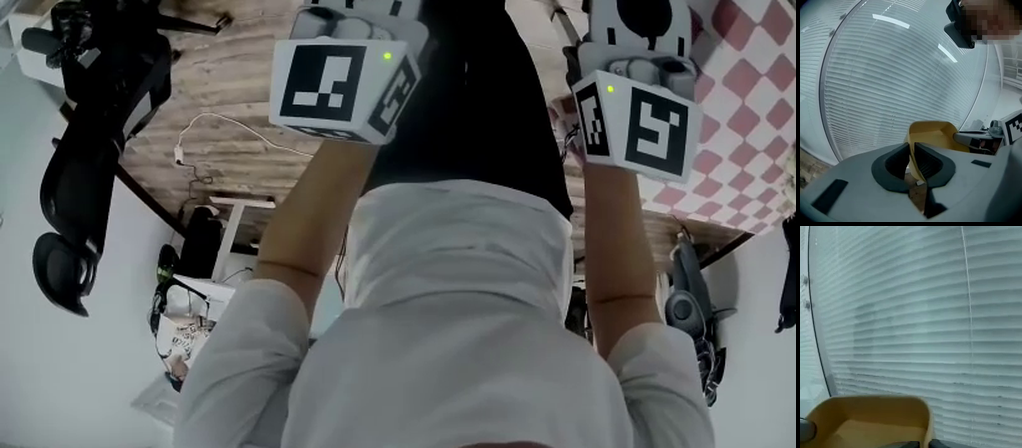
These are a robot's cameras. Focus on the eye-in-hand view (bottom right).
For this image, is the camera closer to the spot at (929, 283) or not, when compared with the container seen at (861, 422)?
No
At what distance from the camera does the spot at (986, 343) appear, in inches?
10.1 in from the camera.
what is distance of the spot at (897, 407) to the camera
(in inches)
I'd estimate 5.6 in.
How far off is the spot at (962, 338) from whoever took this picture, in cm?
Estimated at 28.1 cm.
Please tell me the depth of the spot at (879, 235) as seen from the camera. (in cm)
About 35.3 cm from the camera.
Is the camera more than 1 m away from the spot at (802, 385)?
No
